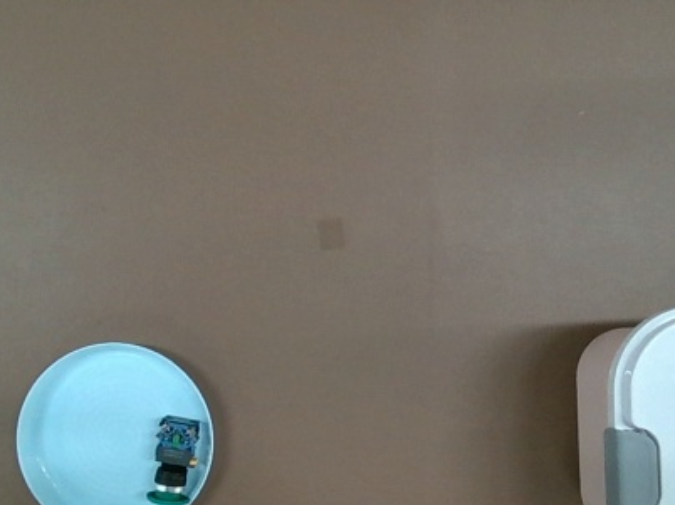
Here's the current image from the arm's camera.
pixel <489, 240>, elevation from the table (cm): 0.0
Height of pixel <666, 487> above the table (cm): 15.6
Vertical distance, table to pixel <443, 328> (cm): 0.0
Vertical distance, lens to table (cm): 62.0
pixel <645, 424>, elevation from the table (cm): 15.6
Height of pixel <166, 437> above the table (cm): 2.8
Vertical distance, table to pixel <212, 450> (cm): 2.3
